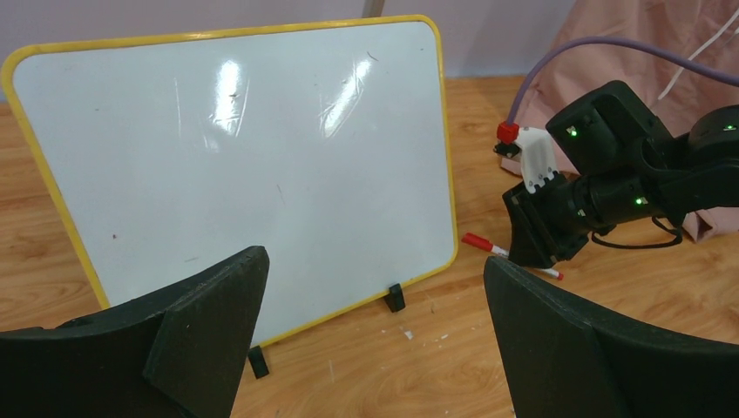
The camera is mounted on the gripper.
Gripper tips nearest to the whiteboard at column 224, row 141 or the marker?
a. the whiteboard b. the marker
a
